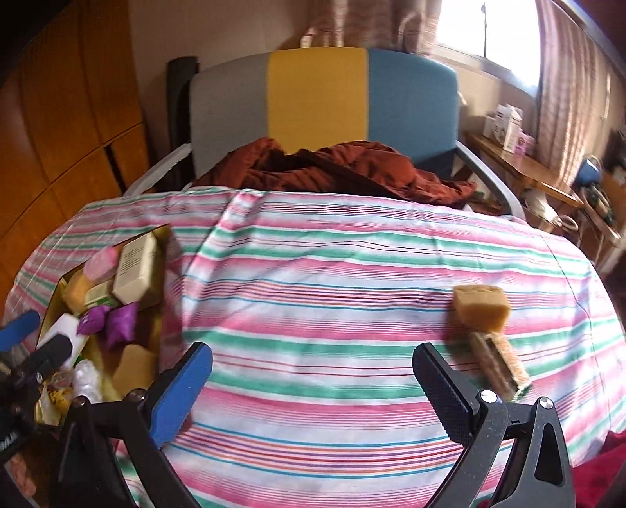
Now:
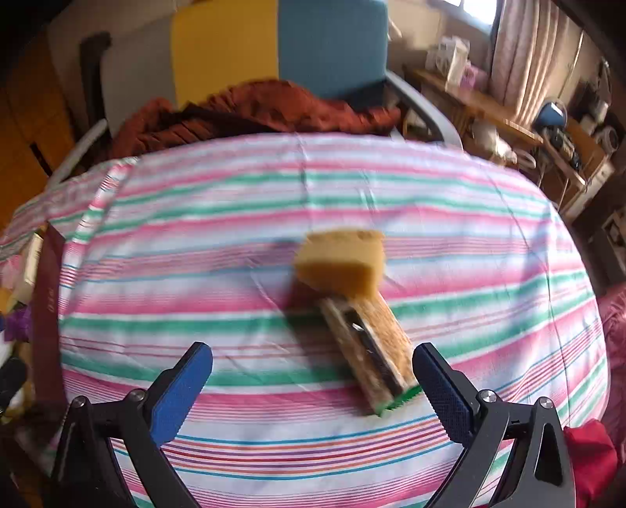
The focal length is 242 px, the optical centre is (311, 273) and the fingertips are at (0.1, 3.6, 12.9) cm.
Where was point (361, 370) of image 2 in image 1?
[498, 378]
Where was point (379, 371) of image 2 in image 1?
[507, 377]
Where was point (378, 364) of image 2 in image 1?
[506, 373]
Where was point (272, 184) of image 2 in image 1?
[412, 244]
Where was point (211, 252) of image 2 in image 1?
[380, 291]
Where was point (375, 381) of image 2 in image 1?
[507, 384]
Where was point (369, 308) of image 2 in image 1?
[498, 338]
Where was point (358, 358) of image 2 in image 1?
[496, 369]
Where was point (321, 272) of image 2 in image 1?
[478, 312]
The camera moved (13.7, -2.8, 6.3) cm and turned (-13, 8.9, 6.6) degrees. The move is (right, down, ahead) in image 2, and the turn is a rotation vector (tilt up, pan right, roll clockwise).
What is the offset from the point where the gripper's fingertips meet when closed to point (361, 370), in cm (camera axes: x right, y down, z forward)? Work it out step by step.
In image 1: (498, 378)
Lens distortion: too large to triangulate
Depth ≈ 16.2 cm
Right of the camera ≈ 3.6 cm
Down from the camera ≈ 7.0 cm
From the fingertips = (right, down, depth) − fingertips = (3.6, 7.0, 16.2) − (0.1, 3.6, 12.9) = (3.5, 3.4, 3.3) cm
Would closing now pinch that exact spot? no
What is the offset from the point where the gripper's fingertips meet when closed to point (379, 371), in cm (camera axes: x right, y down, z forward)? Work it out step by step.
In image 1: (507, 377)
Lens distortion: too large to triangulate
Depth ≈ 16.0 cm
Right of the camera ≈ 4.9 cm
Down from the camera ≈ 7.0 cm
From the fingertips = (right, down, depth) − fingertips = (4.9, 7.0, 16.0) − (0.1, 3.6, 12.9) = (4.8, 3.4, 3.1) cm
Would closing now pinch that exact spot? no
